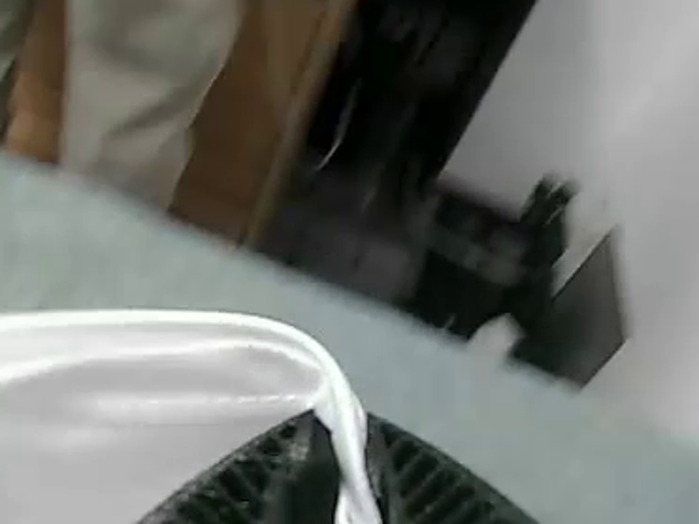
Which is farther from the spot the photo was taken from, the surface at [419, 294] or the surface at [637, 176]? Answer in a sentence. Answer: As for the surface at [419, 294] and the surface at [637, 176], the farther away is the surface at [419, 294].
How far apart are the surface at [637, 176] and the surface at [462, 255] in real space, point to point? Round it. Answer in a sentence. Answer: Measured point to point, the surface at [637, 176] and the surface at [462, 255] are 0.4m apart.
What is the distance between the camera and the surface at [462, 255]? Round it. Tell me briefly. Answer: From the lens, the surface at [462, 255] is about 1.5m away.
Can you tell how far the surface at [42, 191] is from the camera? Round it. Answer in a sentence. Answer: The range from the camera to the surface at [42, 191] is 0.6m.
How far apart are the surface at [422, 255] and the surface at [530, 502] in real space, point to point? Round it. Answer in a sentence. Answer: The surface at [422, 255] and the surface at [530, 502] sit about 1.0m from each other.
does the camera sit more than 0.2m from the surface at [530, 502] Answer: Yep.
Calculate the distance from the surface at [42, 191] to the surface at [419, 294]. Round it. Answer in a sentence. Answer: From the surface at [42, 191] to the surface at [419, 294] it is 0.9m.
